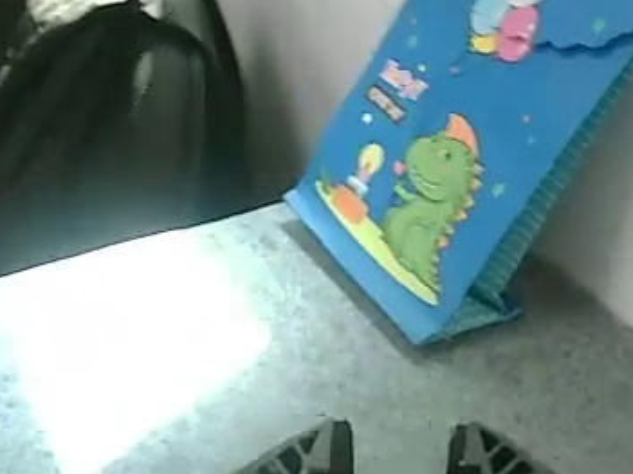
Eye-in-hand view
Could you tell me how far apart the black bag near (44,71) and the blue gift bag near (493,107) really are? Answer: roughly 41.2 cm
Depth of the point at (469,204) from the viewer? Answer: roughly 49.7 cm
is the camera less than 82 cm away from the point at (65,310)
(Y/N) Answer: Y
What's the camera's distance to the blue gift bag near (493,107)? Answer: roughly 49.8 cm
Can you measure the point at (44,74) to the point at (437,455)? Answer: roughly 49.1 cm
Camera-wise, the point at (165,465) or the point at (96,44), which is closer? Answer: the point at (165,465)
